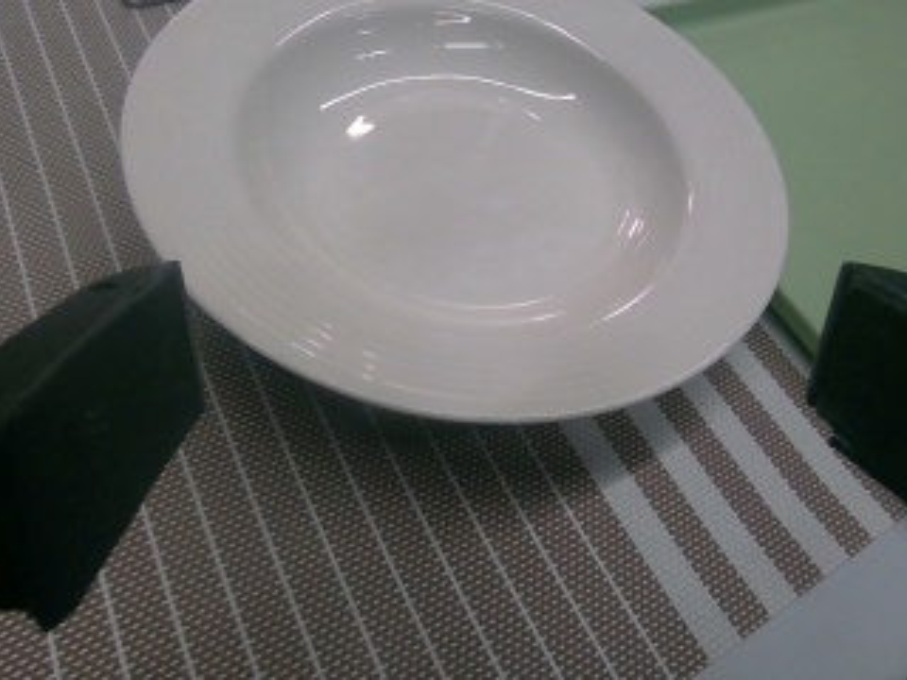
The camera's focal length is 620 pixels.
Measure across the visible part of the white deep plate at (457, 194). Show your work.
Actual size ≈ 20.1 cm
Edges: (137, 211), (786, 211)
Apparent size = 786 − 137 = 649 px
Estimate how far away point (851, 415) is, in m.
0.083
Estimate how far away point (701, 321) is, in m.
0.180
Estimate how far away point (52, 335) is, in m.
0.066
